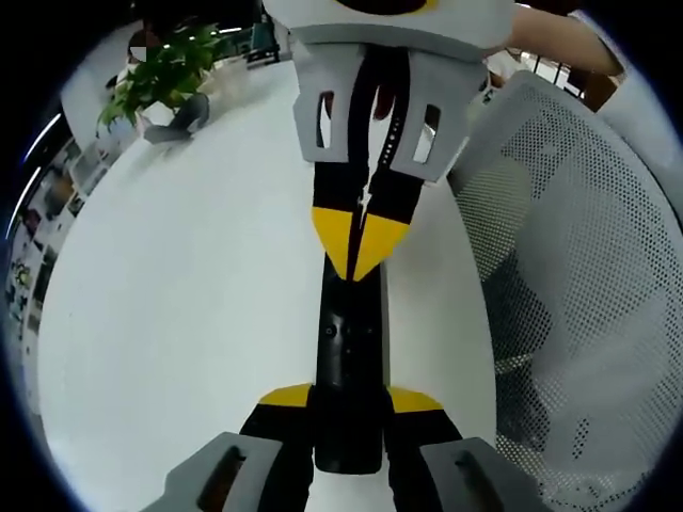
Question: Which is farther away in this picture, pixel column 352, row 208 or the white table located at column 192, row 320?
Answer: white table located at column 192, row 320

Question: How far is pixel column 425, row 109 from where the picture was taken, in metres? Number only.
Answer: 0.072

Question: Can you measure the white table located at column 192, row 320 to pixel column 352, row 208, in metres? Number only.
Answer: 0.153

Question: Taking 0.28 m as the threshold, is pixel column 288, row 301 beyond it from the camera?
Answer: no

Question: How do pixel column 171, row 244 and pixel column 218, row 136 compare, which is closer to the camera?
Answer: pixel column 171, row 244

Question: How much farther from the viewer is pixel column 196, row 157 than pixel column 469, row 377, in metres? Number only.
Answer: 0.146

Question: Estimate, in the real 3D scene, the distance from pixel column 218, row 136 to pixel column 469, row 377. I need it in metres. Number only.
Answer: 0.492

